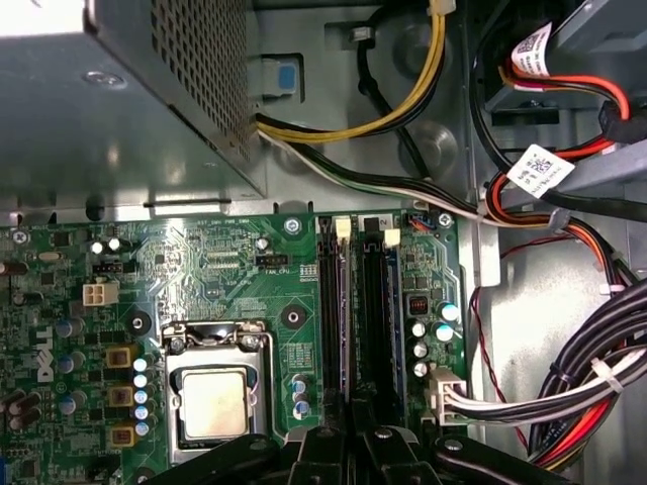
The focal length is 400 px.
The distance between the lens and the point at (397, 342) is 16.9 cm.
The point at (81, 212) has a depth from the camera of 20.3 cm.
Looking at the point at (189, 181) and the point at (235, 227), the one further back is the point at (235, 227).
